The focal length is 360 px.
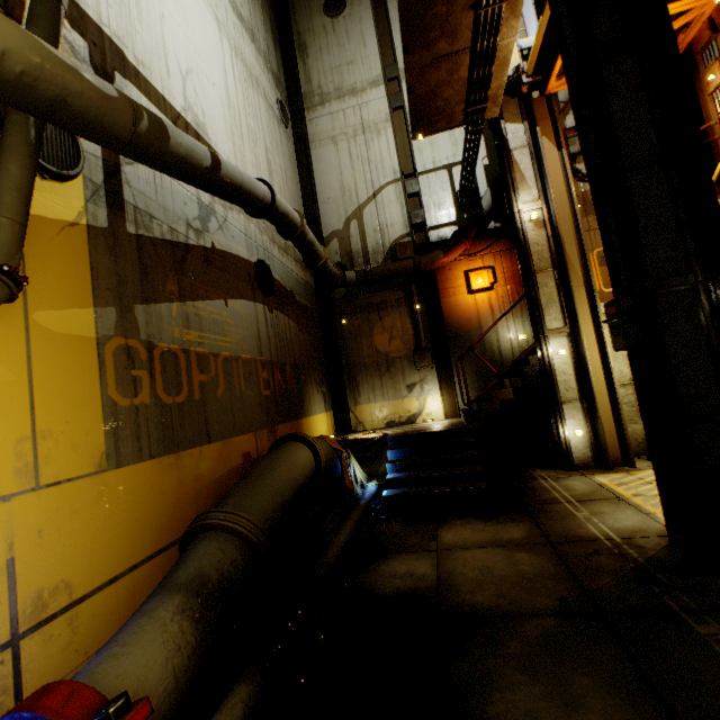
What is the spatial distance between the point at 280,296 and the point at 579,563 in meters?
7.64

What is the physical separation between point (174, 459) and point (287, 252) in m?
6.82

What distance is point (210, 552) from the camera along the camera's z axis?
3406mm

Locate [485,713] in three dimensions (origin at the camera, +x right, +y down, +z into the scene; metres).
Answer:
(0.88, 2.48, 2.53)

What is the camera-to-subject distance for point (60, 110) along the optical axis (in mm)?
2633

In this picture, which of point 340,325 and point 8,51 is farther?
point 340,325

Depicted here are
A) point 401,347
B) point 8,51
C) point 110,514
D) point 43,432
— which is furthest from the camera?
point 401,347

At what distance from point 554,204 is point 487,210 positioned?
2818 millimetres

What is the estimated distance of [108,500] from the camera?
11.9 feet

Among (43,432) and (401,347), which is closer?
(43,432)

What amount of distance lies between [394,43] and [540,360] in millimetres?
11387

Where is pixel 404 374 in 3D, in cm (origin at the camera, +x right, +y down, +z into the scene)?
(140, 44, 1133)

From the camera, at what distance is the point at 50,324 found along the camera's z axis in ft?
11.0

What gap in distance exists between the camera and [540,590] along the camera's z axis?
3.83 m

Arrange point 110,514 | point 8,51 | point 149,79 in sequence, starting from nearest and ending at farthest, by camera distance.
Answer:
point 8,51 → point 110,514 → point 149,79

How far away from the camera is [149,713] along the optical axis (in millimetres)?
2031

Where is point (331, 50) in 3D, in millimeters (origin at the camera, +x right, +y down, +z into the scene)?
(-999, -10795, 12539)

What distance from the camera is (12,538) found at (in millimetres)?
2807

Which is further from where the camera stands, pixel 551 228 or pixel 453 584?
pixel 551 228

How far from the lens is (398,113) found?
1184 cm

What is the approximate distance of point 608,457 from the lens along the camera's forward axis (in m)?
7.52

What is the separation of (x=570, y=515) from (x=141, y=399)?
6.29 m

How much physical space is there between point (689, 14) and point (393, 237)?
746 centimetres
